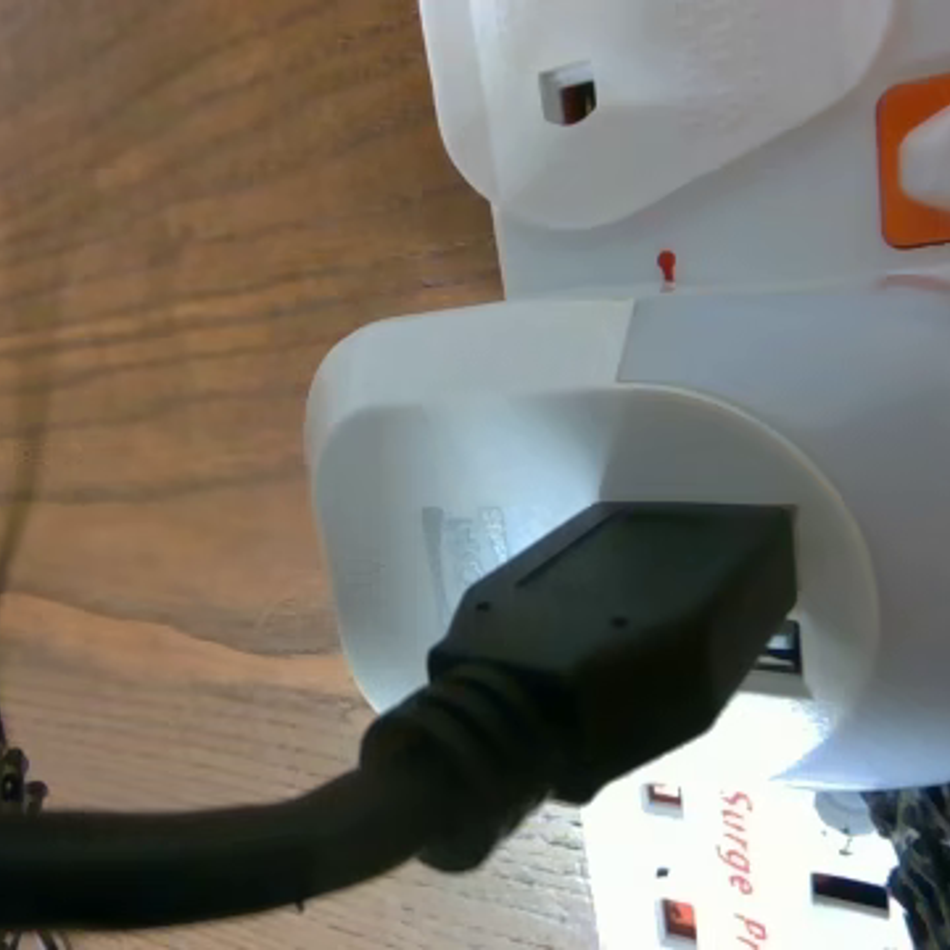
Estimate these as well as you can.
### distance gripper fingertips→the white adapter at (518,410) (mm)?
Approx. 46 millimetres

